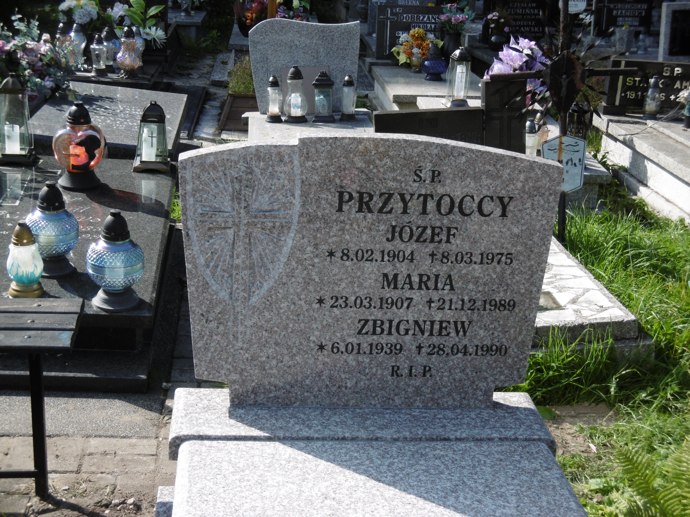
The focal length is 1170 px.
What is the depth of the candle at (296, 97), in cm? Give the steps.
Opposite edges: (295, 65), (295, 122)
Physical size ≈ 29.7 cm
Apparent size = 122 - 65 = 57 px
Distance = focal length · physical size / apparent size = 1170 · 29.7 / 57 = 609.6 cm
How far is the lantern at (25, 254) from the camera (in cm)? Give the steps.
Opposite edges: (24, 220), (25, 298)
Physical size ≈ 22.8 cm
Apparent size = √((25 - 24)² + (298 - 220)²) = 78 px
Distance = focal length · physical size / apparent size = 1170 · 22.8 / 78 = 342.0 cm
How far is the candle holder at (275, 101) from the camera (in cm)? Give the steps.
Opposite edges: (273, 74), (273, 122)
Physical size ≈ 24.6 cm
Apparent size = 122 - 74 = 48 px
Distance = focal length · physical size / apparent size = 1170 · 24.6 / 48 = 599.6 cm
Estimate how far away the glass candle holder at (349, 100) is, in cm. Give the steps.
Opposite edges: (349, 74), (347, 121)
Physical size ≈ 23.9 cm
Apparent size = √((349 - 347)² + (121 - 74)²) = 47 px
Distance = focal length · physical size / apparent size = 1170 · 23.9 / 47 = 595.0 cm
